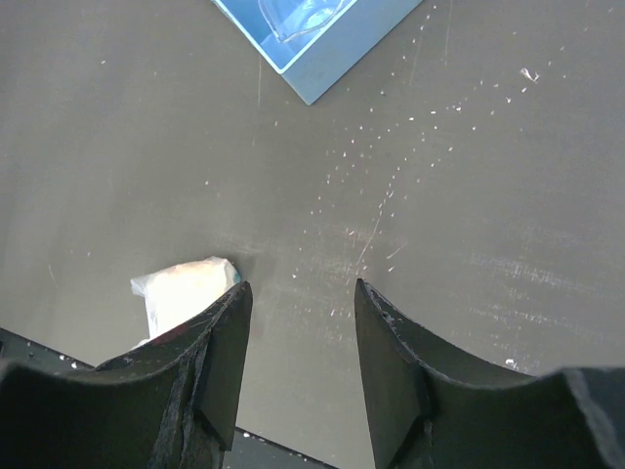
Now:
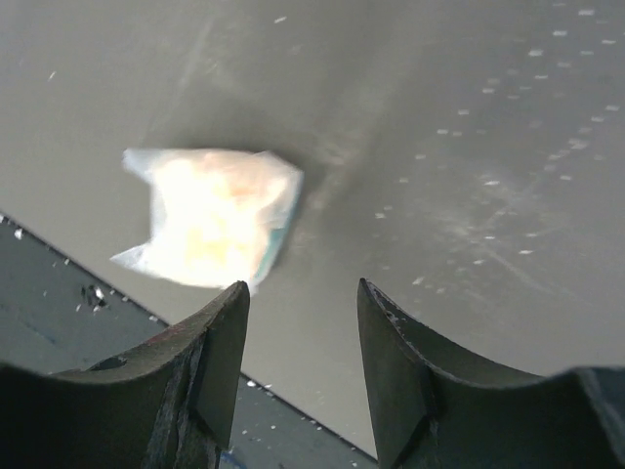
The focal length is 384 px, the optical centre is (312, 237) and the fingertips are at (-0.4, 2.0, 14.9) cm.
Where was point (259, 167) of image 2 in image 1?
[207, 265]
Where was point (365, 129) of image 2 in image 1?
[268, 226]
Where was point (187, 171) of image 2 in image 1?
[166, 279]
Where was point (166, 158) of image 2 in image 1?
[153, 276]
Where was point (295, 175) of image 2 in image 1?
[230, 263]
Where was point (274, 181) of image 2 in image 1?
[218, 269]
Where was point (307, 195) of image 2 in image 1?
[246, 277]
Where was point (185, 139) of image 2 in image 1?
[165, 264]
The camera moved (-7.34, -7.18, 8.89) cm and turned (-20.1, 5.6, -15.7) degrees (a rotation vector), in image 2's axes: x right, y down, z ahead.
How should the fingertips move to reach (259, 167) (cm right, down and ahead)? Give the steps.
In image 1: (207, 265)
Lens distortion: small
Corrected for the turn = (207, 265) rotated by (20.1, -5.6, 15.7) degrees = (174, 89)
Shift in x = 174 - 259 = -85 px
Pixels from centre = 174 - 312 = -138 px
Depth = (focal length * move right - pixels from centre * move ahead) / shift = (384 * (-7.34) - (-138) * 8.89) / (-85) = (-2818.56 - (-1226.82)) / (-85) = -1591.74 / (-85) = 18.7 cm
Right of the camera = (x - centre x) * depth / focal length = (259 - 312) * 18.7 / 384 = -2.6 cm
Down from the camera = (y - centre y) * depth / focal length = (167 - 237) * 18.7 / 384 = -3.4 cm
Offset = (right, down, depth) - fingertips = (-2.6, -3.4, 18.7) - (-0.4, 2.0, 14.9) = (-2.2, -5.4, 3.8) cm
Is that point where the fingertips would close? no
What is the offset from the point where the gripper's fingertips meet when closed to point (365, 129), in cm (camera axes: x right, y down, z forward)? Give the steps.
In image 1: (268, 226)
Lens distortion: small
Corrected for the turn = (268, 226) rotated by (20.1, -5.6, 15.7) degrees = (249, 65)
Shift in x = 249 - 365 = -116 px
Pixels from centre = 249 - 312 = -63 px
Depth = (focal length * move right - pixels from centre * move ahead) / shift = (384 * (-7.34) - (-63) * 8.89) / (-116) = (-2818.56 - (-560.07)) / (-116) = -2258.49 / (-116) = 19.5 cm
Right of the camera = (x - centre x) * depth / focal length = (365 - 312) * 19.5 / 384 = 2.7 cm
Down from the camera = (y - centre y) * depth / focal length = (129 - 237) * 19.5 / 384 = -5.5 cm
Offset = (right, down, depth) - fingertips = (2.7, -5.5, 19.5) - (-0.4, 2.0, 14.9) = (3.1, -7.5, 4.6) cm
Is that point where the fingertips would close? no
